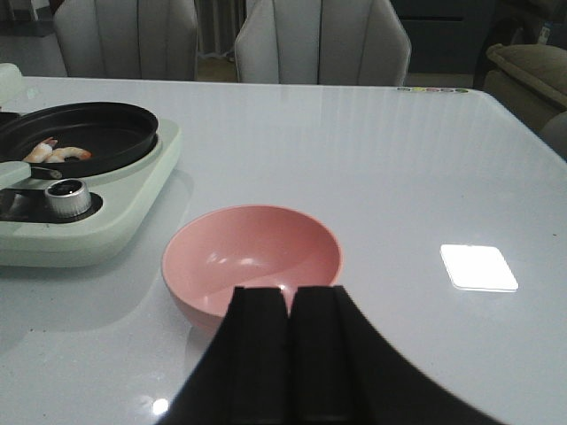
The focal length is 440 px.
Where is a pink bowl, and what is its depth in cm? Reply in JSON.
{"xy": [246, 245], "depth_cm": 39.7}
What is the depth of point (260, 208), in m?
0.392
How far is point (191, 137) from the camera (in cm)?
65.9
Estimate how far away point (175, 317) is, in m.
0.353
